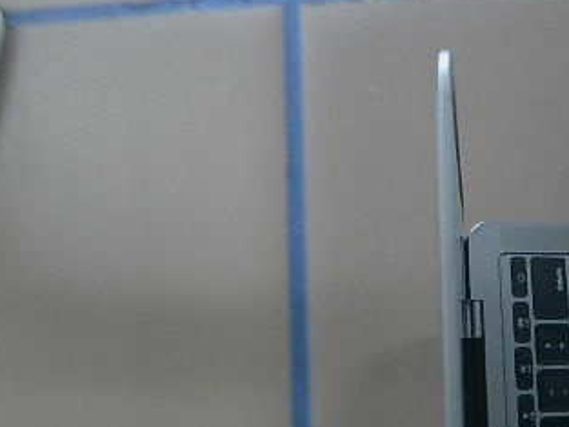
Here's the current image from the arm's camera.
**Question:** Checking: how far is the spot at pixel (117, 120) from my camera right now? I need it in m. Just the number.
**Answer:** 0.476

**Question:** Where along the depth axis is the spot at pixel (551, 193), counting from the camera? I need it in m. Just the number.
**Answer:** 0.421

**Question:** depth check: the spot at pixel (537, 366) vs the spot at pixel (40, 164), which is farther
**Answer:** spot at pixel (40, 164)

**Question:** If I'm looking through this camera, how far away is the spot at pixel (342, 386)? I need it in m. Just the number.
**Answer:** 0.421

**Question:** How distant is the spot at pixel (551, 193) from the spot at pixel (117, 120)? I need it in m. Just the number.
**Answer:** 0.236

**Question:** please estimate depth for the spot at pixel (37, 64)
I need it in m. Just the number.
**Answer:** 0.494

